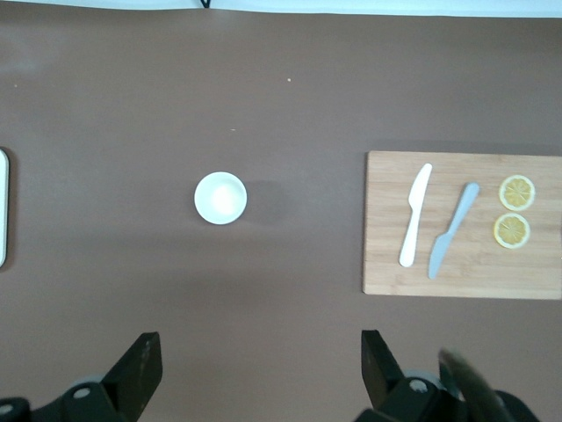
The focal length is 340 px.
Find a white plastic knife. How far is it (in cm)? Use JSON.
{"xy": [418, 189], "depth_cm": 55.2}
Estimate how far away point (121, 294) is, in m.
0.579
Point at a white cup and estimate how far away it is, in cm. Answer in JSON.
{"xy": [221, 197], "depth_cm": 52.8}
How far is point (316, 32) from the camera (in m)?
0.569
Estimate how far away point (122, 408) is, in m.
0.114
